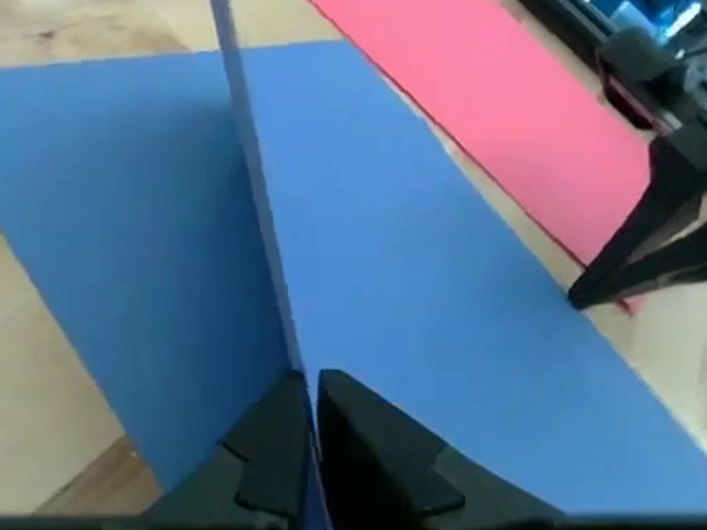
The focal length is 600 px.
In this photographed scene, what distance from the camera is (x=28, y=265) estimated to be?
0.152 metres

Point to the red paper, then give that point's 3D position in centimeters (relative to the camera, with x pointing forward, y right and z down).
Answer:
[443, 87], at (37.3, 5.2, -10.5)

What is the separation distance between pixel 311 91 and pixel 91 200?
13.9 centimetres

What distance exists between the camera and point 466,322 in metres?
0.251

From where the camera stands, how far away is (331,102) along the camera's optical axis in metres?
0.290

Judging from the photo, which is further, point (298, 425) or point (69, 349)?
point (69, 349)

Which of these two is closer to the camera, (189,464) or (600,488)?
(189,464)

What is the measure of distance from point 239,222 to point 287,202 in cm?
2.7

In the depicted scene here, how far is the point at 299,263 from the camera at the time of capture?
21.4 cm

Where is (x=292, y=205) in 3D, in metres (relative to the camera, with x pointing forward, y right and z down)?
(0.230, -0.024, -0.022)

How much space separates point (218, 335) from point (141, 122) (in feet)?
0.287

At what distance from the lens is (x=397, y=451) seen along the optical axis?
73 mm

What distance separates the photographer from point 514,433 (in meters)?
0.229

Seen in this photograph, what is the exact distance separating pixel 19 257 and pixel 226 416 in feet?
0.236

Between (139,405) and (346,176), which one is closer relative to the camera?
(139,405)

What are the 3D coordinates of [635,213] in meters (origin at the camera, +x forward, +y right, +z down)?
(0.298, 0.128, -0.023)

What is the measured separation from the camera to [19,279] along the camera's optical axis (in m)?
0.149

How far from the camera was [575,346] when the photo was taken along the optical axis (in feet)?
0.949
